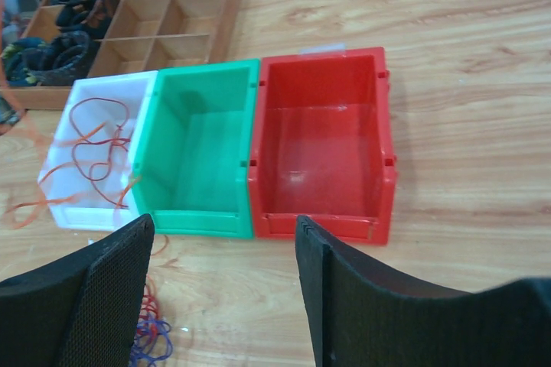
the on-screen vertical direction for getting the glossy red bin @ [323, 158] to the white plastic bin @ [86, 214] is down
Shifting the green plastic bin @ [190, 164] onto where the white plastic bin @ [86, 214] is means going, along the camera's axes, 113 mm to the left, 59 mm down and 35 mm back.
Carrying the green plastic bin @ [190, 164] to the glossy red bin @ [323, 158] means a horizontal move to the right in the frame.
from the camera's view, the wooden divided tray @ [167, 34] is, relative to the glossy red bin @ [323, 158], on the left.
